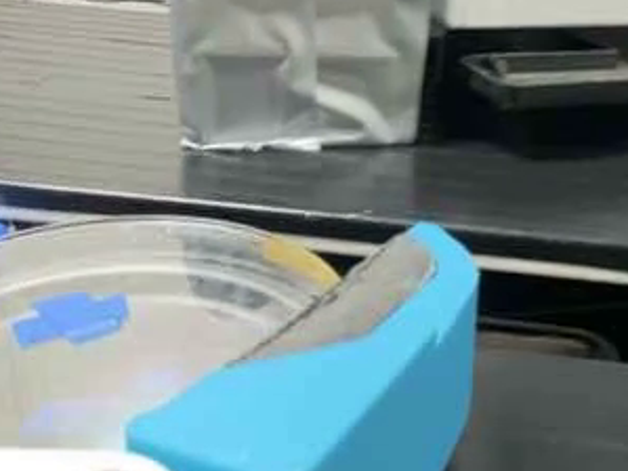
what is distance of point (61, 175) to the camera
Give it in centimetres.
Roughly 32cm.
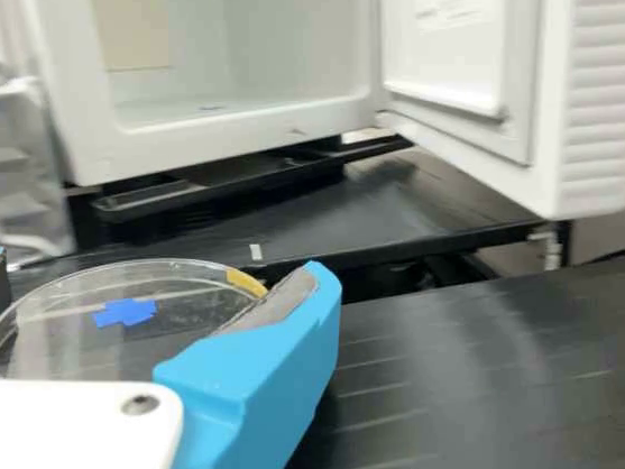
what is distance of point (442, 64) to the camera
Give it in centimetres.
Roughly 33cm.
